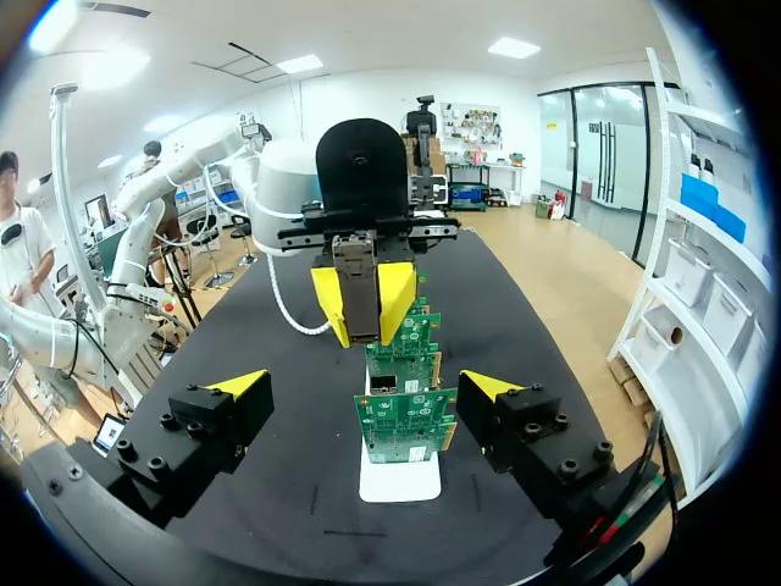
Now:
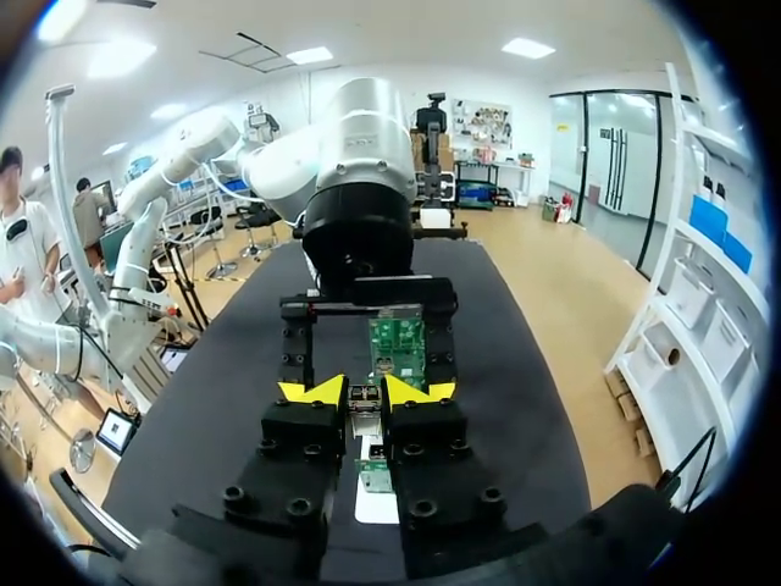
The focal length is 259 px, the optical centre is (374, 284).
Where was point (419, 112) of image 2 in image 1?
[408, 116]
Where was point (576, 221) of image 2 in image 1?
[569, 217]
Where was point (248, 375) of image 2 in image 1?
[244, 357]
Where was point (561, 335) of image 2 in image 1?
[561, 326]
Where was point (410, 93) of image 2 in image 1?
[399, 98]
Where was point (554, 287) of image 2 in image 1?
[551, 281]
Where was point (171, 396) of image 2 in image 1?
[166, 382]
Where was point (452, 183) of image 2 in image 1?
[444, 186]
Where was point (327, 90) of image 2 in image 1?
[317, 99]
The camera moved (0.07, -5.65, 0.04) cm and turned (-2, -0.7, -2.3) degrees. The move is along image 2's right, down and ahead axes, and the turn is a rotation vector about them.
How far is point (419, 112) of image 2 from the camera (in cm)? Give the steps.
In image 1: (408, 116)
Lens distortion: too large to triangulate
Estimated depth ≈ 194.7 cm
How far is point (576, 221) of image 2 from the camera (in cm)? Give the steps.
In image 1: (569, 217)
Lens distortion: too large to triangulate
Estimated depth ≈ 314.5 cm
